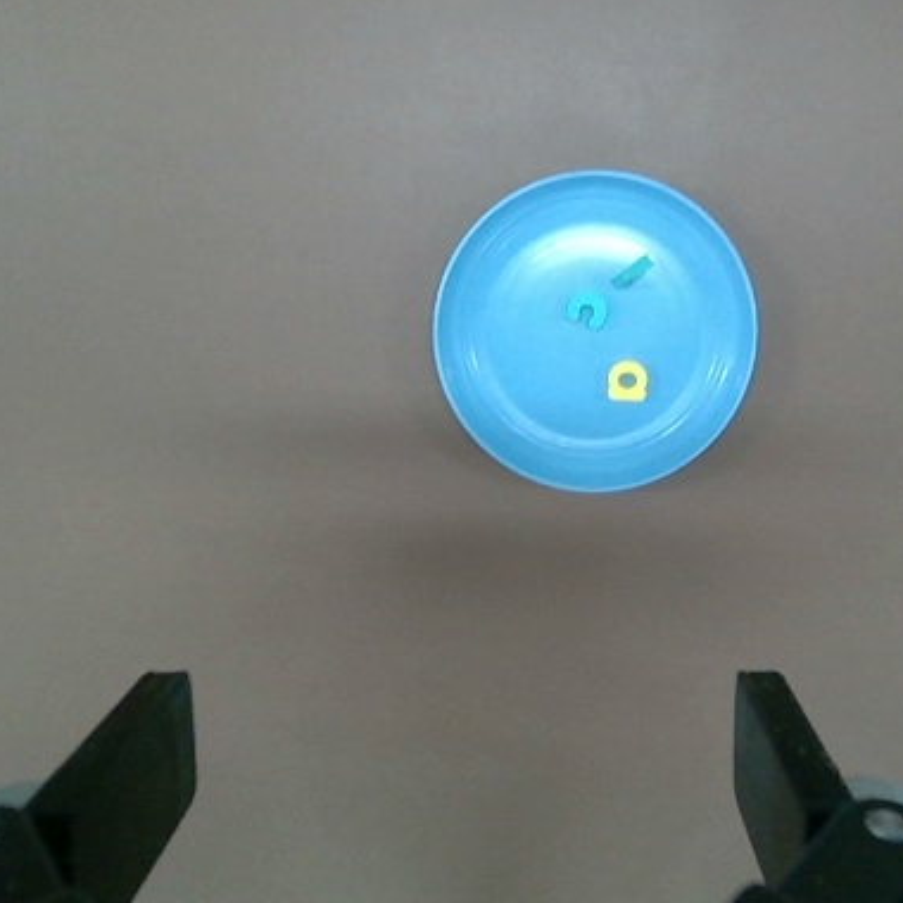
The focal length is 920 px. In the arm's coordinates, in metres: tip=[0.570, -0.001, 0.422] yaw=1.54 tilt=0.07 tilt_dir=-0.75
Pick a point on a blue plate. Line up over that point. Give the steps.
Blue plate: pixel (595, 310)
Going straight down, the gripper lands at: (542, 345)
Gap right in the image ≈ 0.033 m
Gap up in the image ≈ 0.021 m
Image right, in the arm's axes = (cos(yaw), sin(yaw)) = (cos(1.54), sin(1.54)) = (0.031, 1.000)
Image up, in the arm's axes = (-sin(yaw), cos(yaw)) = (-1.000, 0.031)
Move = gap right · image right + gap up · image up = 0.033 · (0.031, 1.000) + 0.021 · (-1.000, 0.031) = (-0.020, 0.034) m
New position = tip + move = (0.570, -0.001) + (-0.020, 0.034) = (0.550, 0.033) m
Distance to move = √((-0.020)² + 0.034²) = 0.039 m
Lined up before moving (within 0.02 m)? 0.039 ≥ 0.02, so no
